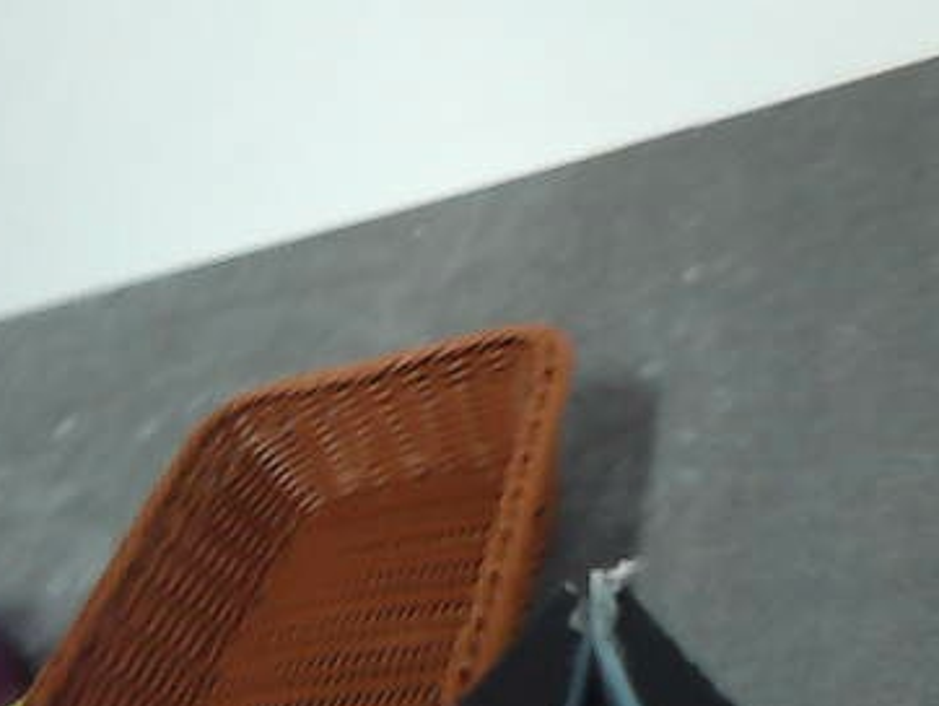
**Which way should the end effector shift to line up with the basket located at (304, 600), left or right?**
left

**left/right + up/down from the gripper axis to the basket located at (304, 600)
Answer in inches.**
left by 5.1 inches, down by 7.7 inches

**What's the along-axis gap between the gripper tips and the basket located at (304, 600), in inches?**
12.6 inches

